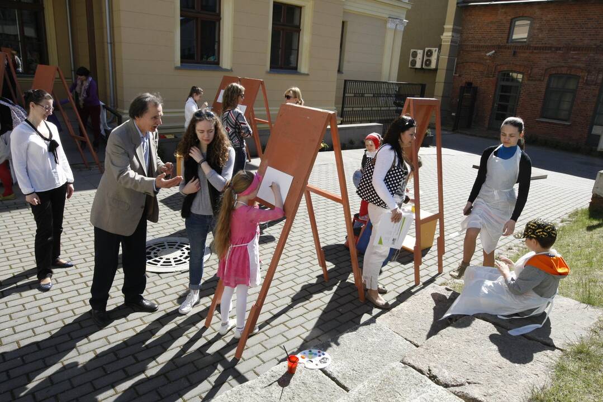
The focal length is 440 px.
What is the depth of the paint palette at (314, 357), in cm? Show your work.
Edge pixels: (296, 355), (331, 356)
Physical span ~ 26.4 cm
Span in the image = sqrt((331 - 296)**2 + (356 - 355)**2) = 35 px
Distance from the camera = focal length * physical span / span in the image = 440 * 26.4 / 35 = 331.9 cm
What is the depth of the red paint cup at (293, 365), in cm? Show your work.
Edge pixels: (293, 354), (293, 374)
Physical span ~ 14.0 cm
Span in the image = 374 - 354 = 20 px
Distance from the camera = focal length * physical span / span in the image = 440 * 14.0 / 20 = 308.0 cm
